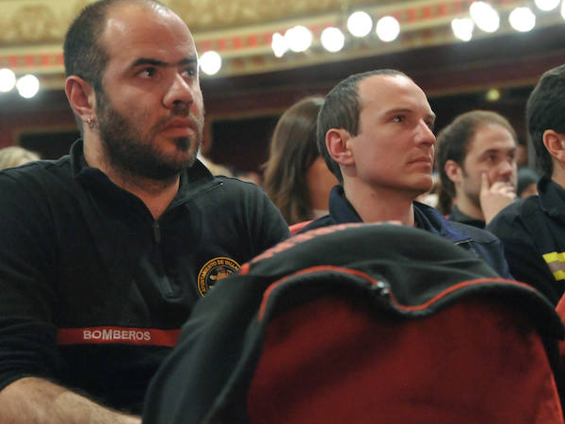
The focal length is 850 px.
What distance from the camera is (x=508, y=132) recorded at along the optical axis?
2.68m

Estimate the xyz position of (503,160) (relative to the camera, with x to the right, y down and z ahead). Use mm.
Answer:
(686, -159, 2625)

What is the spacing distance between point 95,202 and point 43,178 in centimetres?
8

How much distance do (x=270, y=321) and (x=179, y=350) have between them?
86mm

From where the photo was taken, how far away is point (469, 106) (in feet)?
27.1

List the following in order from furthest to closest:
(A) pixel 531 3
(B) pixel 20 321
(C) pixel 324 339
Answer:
1. (A) pixel 531 3
2. (B) pixel 20 321
3. (C) pixel 324 339

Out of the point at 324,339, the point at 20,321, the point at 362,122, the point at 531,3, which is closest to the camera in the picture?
the point at 324,339

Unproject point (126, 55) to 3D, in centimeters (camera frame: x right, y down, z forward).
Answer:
(-22, -22, 122)

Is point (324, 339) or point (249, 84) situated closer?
point (324, 339)

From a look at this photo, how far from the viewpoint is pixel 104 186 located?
1.22m

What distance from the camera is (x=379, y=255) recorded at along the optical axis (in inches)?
28.1

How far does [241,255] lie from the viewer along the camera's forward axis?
1.30 metres

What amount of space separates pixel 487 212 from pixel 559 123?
0.62 meters

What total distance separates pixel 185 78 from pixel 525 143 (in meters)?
7.51

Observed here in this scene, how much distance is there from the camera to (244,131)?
9.22m

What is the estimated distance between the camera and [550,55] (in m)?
7.10

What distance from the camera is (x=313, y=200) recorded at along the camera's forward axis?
2.23 metres

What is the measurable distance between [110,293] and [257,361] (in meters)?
0.56

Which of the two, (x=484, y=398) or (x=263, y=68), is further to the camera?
(x=263, y=68)

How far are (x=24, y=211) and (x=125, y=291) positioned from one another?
17 centimetres

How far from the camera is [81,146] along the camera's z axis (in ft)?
4.31

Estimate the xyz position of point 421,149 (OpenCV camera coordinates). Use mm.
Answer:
(248, -112, 1513)

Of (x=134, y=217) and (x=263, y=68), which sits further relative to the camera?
(x=263, y=68)
